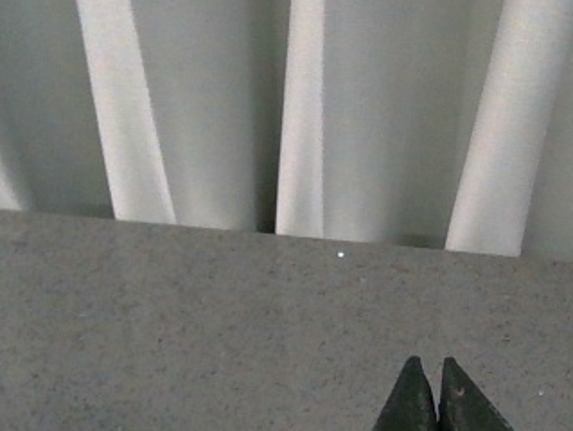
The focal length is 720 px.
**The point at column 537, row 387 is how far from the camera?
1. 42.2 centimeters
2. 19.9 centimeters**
1

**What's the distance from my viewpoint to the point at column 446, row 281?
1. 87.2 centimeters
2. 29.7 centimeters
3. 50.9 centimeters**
3

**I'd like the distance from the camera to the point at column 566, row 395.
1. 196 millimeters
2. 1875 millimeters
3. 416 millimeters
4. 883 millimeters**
3

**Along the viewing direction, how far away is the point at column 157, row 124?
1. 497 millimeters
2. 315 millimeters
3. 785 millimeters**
1

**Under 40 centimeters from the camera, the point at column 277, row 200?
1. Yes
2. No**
2

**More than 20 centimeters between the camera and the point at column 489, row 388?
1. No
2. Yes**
2

